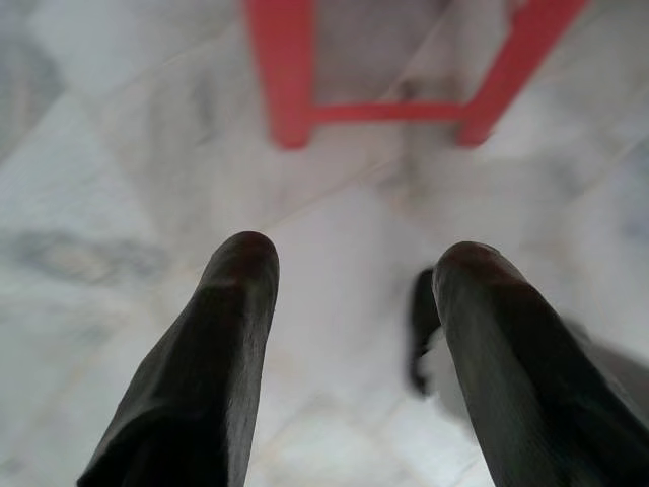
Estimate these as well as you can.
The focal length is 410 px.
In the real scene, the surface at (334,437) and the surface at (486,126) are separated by 0.534 m, point to point.
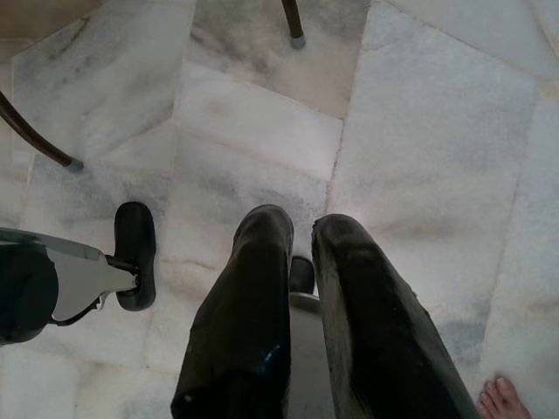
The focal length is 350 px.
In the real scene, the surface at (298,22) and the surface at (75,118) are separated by 0.442 m, point to point.
